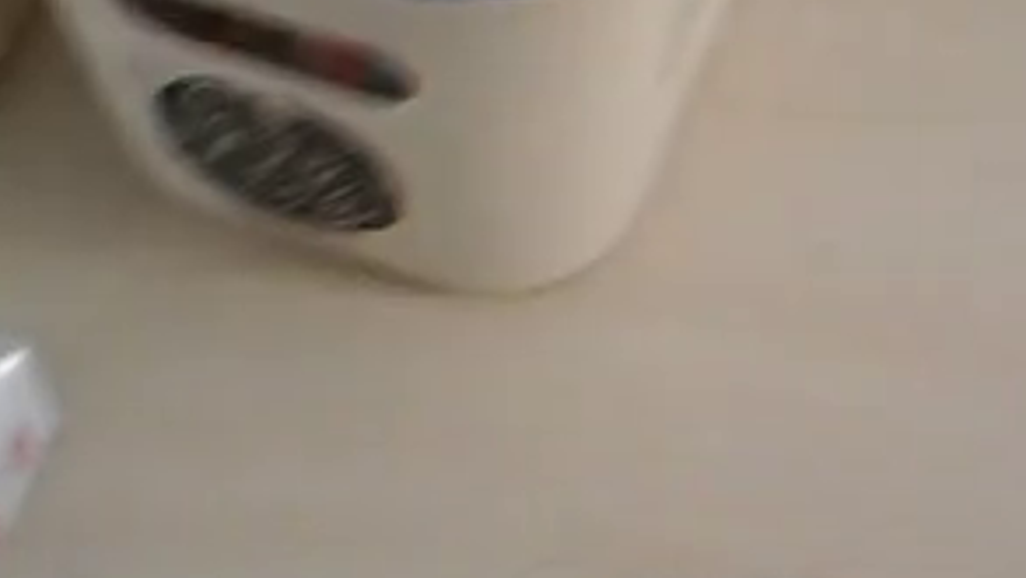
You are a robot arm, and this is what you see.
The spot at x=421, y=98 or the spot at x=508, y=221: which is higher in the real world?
the spot at x=421, y=98
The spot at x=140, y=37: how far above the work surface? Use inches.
approx. 3.5 inches
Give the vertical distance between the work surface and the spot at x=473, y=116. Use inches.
approx. 3.8 inches
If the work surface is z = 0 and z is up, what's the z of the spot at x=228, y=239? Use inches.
approx. 0.0 inches
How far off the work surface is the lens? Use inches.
approx. 16.4 inches
